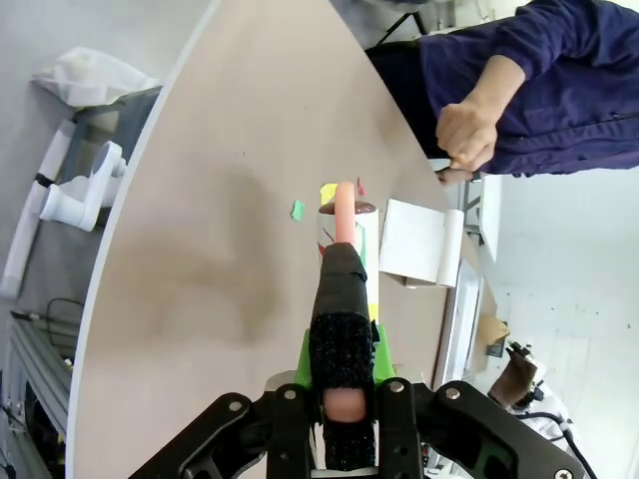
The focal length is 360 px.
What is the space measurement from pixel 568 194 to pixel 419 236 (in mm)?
3447

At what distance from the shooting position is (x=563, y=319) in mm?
3388

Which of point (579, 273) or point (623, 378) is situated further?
point (579, 273)

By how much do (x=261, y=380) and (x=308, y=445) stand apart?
22.8 cm

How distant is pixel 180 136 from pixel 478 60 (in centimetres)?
64.6

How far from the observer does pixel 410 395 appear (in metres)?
0.100

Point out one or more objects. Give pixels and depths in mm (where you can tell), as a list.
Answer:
- lint roller (371, 264)
- table (200, 300): 239 mm

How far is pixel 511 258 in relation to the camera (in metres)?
3.940

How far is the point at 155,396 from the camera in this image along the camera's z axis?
20.9cm

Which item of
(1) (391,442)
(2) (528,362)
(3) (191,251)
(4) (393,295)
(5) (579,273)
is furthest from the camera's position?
(5) (579,273)

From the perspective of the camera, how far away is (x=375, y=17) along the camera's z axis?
2393 mm

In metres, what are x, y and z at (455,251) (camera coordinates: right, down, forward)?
(0.178, -0.009, 0.475)

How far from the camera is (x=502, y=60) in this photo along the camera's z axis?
475mm

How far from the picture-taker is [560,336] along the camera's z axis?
11.060 feet

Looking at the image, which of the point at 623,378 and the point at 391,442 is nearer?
the point at 391,442

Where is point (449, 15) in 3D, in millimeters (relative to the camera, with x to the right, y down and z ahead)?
(1570, -3096, 3687)

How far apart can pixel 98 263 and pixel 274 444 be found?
0.155 meters

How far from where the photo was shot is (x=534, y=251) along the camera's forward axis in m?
3.767
